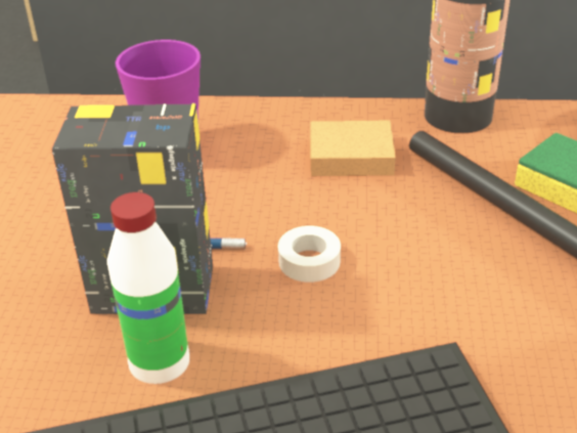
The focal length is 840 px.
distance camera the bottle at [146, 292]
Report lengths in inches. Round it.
About 24 inches.
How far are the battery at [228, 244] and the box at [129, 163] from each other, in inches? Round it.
About 7 inches.
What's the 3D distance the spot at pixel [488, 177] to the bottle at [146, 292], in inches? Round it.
About 15 inches.
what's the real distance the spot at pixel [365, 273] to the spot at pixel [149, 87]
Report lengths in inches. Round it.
About 11 inches.
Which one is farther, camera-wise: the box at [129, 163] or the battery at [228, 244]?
The battery.
